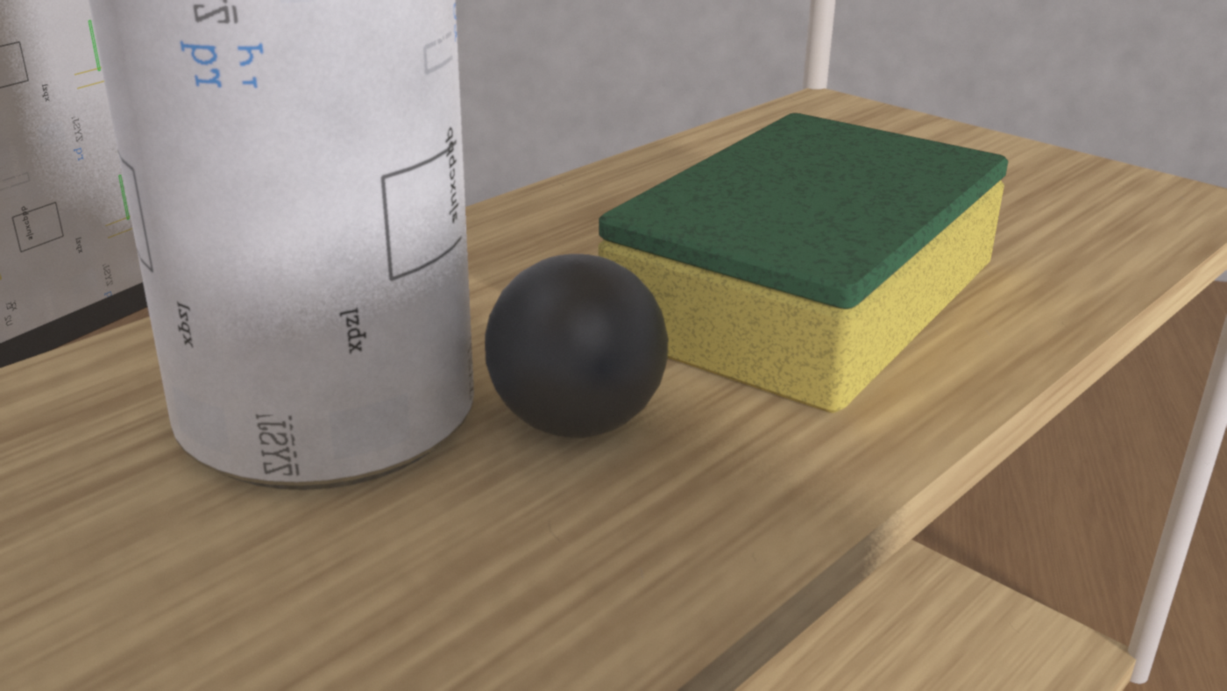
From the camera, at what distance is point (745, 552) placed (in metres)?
0.227

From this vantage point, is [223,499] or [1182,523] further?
[1182,523]

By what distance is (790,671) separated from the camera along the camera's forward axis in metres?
0.477

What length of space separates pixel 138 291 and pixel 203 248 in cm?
27.4

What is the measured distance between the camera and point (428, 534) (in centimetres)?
23.1

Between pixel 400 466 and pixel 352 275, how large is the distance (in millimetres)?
46

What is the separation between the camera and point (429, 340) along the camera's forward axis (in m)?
0.238

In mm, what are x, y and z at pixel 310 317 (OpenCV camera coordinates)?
(-56, -5, 220)

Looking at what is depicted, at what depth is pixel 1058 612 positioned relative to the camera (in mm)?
511

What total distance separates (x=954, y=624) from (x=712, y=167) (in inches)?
10.82

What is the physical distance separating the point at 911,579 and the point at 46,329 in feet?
1.214

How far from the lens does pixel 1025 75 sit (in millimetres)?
2438

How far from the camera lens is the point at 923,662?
483mm

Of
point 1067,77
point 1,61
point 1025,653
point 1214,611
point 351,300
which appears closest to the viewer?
point 351,300

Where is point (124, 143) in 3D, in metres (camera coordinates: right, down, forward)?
(-0.089, -0.037, 0.216)

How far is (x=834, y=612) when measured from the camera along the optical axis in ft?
1.669

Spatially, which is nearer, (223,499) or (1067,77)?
(223,499)
